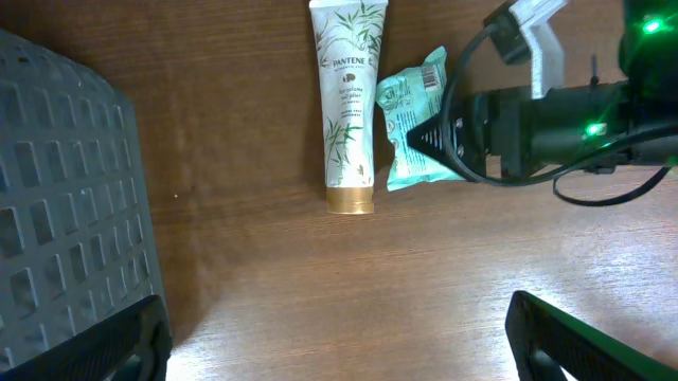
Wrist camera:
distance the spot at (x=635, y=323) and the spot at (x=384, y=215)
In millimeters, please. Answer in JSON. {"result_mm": 332}
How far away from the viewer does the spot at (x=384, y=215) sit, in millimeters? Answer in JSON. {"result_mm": 385}
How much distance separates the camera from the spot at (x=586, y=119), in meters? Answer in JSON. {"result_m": 0.228}
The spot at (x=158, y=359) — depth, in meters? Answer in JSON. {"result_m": 0.092}
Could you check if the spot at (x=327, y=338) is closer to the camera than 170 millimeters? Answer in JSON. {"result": false}
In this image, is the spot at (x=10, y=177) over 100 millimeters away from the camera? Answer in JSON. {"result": true}
